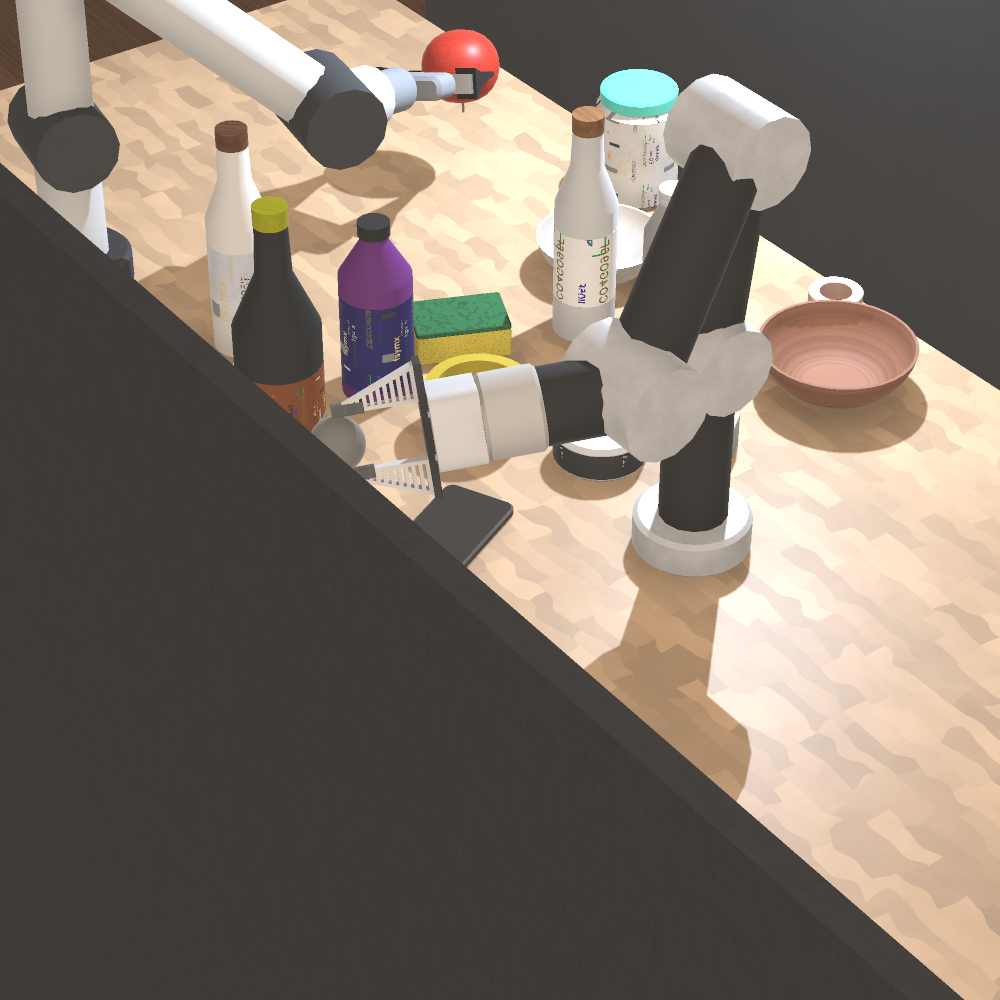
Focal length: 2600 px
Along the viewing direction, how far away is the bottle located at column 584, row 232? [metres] 2.41 metres.
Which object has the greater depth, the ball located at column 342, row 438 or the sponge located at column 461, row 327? The sponge.
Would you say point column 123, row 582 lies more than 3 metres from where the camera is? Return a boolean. False
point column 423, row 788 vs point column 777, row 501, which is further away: Point column 777, row 501.
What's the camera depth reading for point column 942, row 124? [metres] 2.51 metres.
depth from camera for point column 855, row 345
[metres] 2.46 metres.
